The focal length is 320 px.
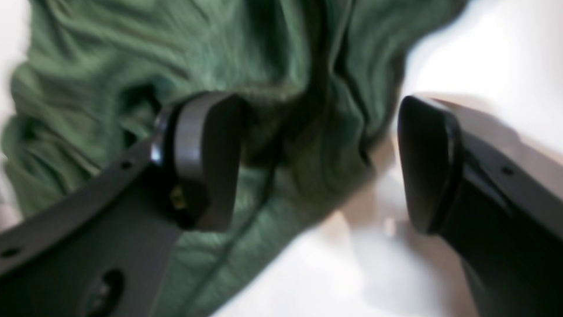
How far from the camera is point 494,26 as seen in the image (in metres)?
0.09

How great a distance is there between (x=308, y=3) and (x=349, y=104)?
0.04 meters

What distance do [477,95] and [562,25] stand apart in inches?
1.11

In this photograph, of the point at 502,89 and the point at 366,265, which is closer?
the point at 502,89

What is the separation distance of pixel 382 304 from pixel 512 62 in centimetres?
10.8

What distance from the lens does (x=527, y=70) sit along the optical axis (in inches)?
3.41

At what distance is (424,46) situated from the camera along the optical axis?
9.4 centimetres

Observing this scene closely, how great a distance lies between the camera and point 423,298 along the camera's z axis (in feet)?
0.41

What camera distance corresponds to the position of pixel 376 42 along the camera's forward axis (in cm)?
9.6

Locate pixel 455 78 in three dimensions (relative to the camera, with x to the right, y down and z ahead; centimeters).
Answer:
(5.6, -2.6, 9.6)

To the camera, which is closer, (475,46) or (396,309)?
(475,46)

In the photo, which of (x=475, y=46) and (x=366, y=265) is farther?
(x=366, y=265)

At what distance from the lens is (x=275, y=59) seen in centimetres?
11.9

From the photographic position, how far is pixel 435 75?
0.311 feet

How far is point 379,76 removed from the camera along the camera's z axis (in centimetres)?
9.9

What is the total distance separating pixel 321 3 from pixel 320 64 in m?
0.02

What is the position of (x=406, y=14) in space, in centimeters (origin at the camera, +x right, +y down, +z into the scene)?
(3.7, -4.3, 9.0)

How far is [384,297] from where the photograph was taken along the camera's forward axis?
0.446 ft

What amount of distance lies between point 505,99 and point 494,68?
0.01 m

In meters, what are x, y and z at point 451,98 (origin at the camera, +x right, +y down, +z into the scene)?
(0.055, -0.019, 0.098)

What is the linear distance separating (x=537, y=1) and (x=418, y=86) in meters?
0.04
